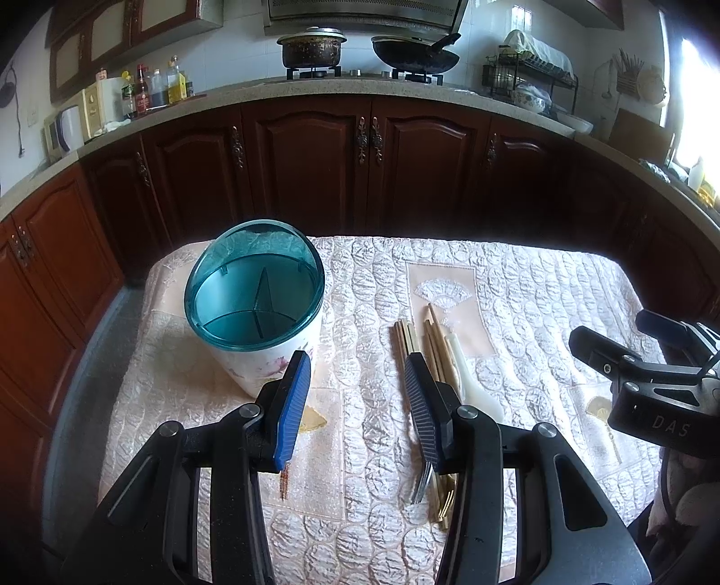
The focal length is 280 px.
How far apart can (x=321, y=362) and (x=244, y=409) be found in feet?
0.742

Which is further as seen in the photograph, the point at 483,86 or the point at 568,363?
the point at 483,86

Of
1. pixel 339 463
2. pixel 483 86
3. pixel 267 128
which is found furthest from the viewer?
pixel 483 86

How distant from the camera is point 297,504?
185 millimetres

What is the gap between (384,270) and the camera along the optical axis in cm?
36.6

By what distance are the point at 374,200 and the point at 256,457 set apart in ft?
3.013

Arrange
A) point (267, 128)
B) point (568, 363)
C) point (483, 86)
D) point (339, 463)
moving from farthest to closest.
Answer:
point (483, 86) → point (267, 128) → point (568, 363) → point (339, 463)

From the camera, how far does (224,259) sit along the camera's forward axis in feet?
0.793

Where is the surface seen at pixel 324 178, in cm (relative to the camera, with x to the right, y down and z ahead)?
(-10.3, -37.8, 84.1)

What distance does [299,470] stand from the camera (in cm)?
21.0

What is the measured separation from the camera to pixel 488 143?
29.67 inches

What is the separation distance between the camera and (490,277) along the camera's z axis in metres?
0.366

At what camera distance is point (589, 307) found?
34.5cm

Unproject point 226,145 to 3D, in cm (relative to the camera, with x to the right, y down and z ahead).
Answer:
(-41.5, -47.8, 72.3)

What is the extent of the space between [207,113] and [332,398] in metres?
0.882

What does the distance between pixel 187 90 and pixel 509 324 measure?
141.9 cm

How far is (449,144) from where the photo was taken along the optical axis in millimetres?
763

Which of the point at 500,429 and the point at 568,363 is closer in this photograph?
the point at 500,429

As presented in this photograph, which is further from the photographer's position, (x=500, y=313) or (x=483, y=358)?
(x=500, y=313)

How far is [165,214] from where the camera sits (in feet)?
2.810

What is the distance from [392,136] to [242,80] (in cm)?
87.4

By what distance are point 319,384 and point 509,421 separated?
0.693ft

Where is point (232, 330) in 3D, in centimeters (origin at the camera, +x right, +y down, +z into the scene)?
(-10.6, 3.0, 22.0)
